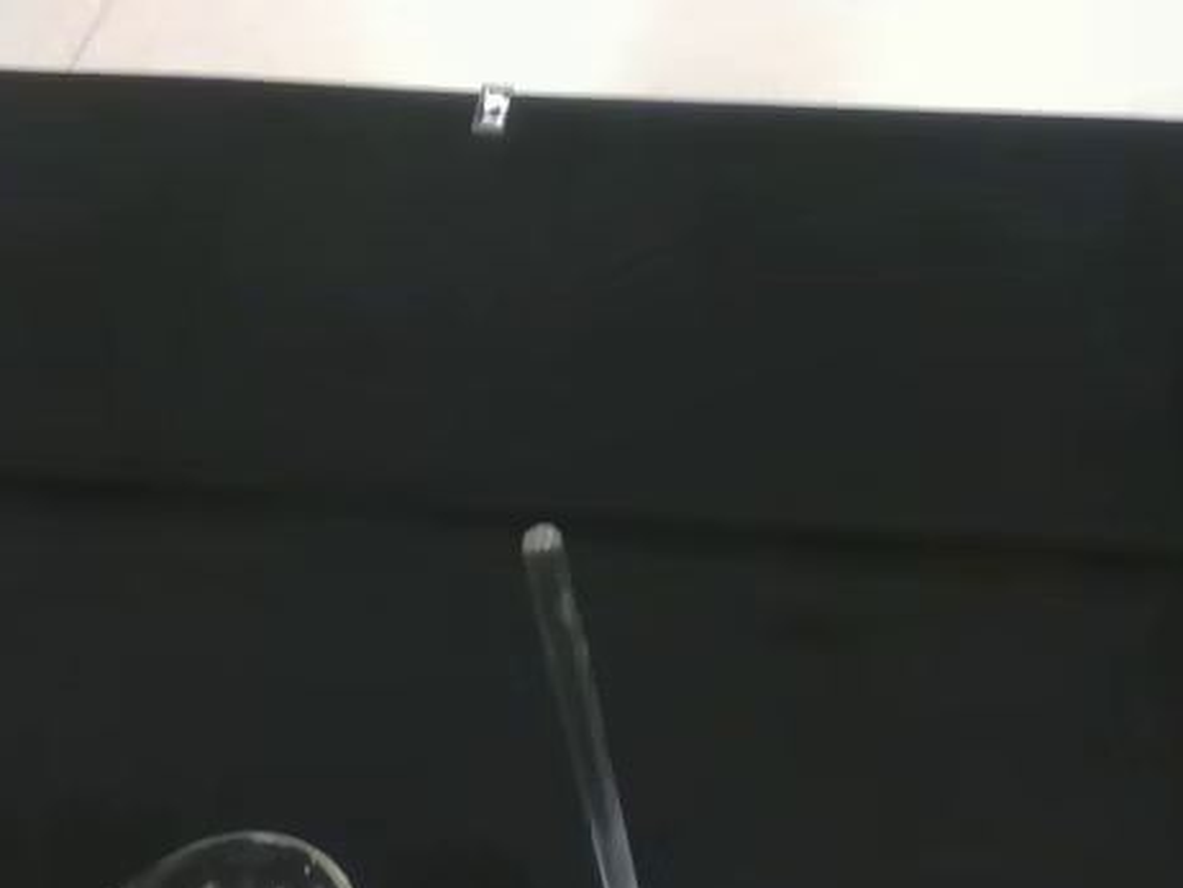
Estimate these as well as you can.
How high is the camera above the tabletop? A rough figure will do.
~46 centimeters
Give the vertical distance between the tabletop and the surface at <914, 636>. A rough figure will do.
~0 centimeters
